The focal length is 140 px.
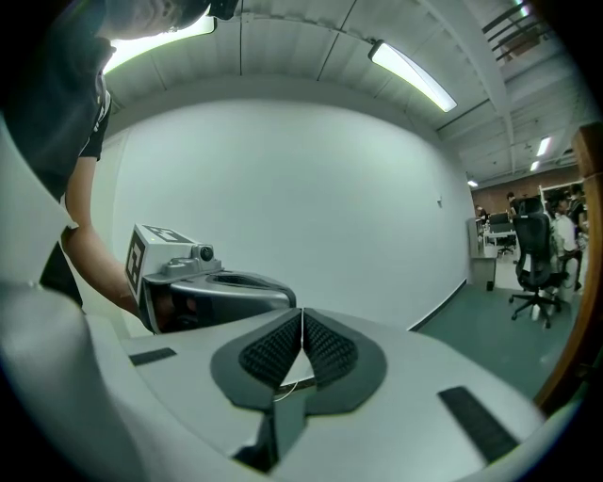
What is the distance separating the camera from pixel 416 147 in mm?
1220

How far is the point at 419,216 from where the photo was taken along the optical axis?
111.9 cm

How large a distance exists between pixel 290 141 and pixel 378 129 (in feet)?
3.06

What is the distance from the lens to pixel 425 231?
1.13m

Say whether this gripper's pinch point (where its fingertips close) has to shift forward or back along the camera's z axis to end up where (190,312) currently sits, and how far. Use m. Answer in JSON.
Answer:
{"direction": "back", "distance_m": 0.025}

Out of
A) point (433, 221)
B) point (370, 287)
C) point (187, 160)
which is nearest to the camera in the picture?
point (187, 160)

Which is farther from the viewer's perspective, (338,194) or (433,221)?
(433,221)

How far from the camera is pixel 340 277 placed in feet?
2.89

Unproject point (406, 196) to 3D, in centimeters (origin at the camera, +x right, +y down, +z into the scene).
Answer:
(94.7, -38.6, 108.4)

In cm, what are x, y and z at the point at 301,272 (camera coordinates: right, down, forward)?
(-0.4, 19.8, 82.1)

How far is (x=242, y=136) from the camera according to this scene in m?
0.76

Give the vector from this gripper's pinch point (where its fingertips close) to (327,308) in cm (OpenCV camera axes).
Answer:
(17.2, 39.4, 74.4)

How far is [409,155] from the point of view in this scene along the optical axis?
1156mm

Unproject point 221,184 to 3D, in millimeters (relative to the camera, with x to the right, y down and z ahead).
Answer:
(-460, -312, 727)

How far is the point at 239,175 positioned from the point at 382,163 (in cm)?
113.2

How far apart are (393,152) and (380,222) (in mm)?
768

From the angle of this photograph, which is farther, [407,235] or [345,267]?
[407,235]

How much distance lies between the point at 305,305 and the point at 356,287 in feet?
1.21

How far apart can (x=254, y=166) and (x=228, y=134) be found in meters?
0.31

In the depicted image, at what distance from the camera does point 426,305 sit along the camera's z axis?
1.12 m

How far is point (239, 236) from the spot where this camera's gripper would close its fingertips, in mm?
724

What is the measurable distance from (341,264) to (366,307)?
15.73 inches

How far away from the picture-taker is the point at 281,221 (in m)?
0.81

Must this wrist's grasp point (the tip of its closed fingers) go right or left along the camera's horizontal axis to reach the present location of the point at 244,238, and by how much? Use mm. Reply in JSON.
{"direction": "left", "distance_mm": 309}

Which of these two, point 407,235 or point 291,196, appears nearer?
point 291,196

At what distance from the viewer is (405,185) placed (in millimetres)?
1091

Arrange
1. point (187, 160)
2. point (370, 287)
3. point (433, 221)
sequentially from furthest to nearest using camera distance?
1. point (433, 221)
2. point (370, 287)
3. point (187, 160)
